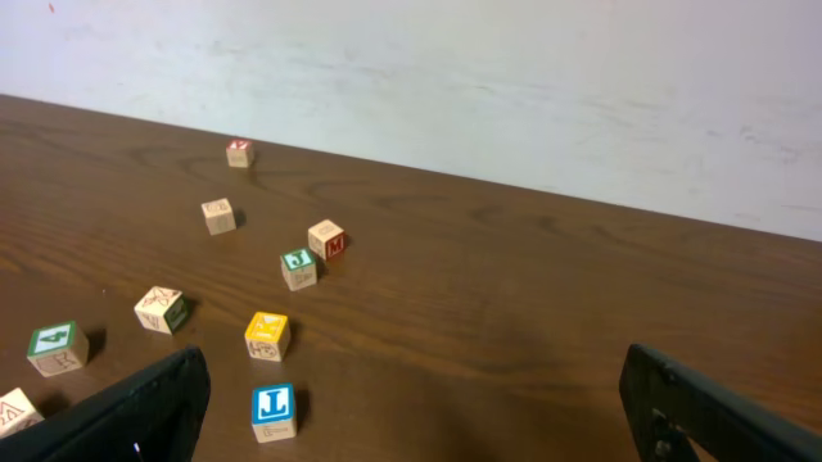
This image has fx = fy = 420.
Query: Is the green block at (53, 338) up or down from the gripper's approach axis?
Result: Down
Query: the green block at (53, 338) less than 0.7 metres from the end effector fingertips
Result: Yes
